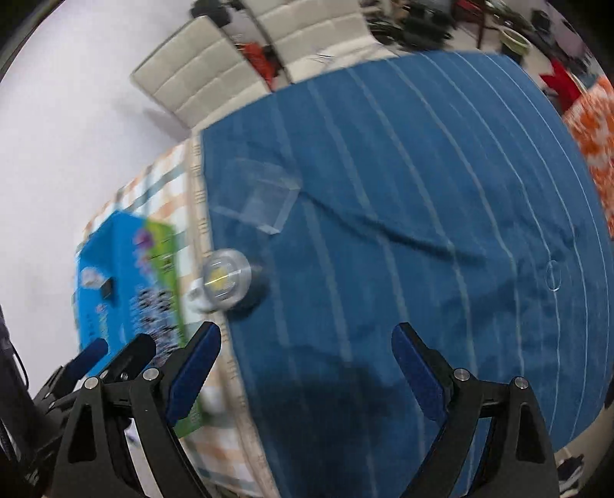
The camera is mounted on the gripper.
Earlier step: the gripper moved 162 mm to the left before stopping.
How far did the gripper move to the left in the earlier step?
The gripper moved 162 mm to the left.

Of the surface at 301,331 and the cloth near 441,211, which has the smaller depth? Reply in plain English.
The nearer one is the cloth near 441,211.

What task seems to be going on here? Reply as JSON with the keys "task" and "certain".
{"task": "handling small objects on a cloth-covered surface with a two-fingered gripper", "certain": false}

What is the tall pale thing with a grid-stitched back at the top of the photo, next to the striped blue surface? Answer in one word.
Chair

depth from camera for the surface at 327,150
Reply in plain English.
25.2 cm or so.

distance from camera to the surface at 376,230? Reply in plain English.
It's about 22.3 cm away.

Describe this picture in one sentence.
A black two-fingered gripper with blue pads hovers over a blue striped cloth holding a round silvery object and a clear see-through item, with a bright blue box on a checked cloth to the left and pale chairs behind.

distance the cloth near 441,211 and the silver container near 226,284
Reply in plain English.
roughly 22.3 cm

